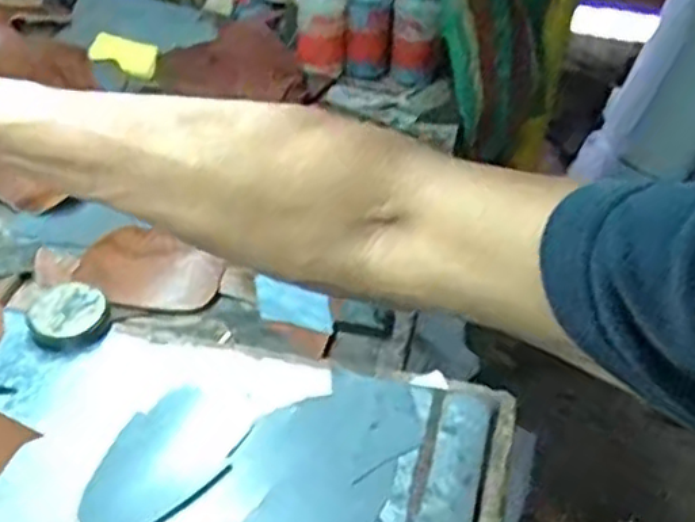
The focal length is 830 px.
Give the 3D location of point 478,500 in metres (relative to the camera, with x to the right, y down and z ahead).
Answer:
(0.108, 0.198, 0.685)

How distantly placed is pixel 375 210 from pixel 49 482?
0.47 metres

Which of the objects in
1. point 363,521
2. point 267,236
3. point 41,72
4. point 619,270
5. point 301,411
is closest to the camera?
point 619,270

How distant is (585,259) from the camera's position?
293mm

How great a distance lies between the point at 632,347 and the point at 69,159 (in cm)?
27.2

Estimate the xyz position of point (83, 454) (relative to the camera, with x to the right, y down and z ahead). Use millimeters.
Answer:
(-231, 170, 720)

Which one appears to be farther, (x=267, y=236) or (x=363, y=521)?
(x=363, y=521)

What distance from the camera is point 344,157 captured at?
0.38 meters

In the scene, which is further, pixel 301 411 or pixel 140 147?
pixel 301 411

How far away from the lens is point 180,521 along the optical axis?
665 mm

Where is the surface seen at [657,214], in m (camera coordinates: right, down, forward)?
(0.105, -0.016, 0.283)

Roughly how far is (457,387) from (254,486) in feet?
0.67

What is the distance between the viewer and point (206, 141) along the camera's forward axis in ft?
1.28

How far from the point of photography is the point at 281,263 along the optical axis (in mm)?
401

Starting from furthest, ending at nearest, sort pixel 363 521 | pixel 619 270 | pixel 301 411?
1. pixel 301 411
2. pixel 363 521
3. pixel 619 270

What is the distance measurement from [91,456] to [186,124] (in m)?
0.42

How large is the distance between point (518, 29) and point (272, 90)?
0.41 metres

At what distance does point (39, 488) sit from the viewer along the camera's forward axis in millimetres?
690

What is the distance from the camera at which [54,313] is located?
0.81 m

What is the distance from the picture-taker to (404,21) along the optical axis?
130.9 cm

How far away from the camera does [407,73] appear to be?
133.1cm

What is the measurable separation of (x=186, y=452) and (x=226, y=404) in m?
0.06
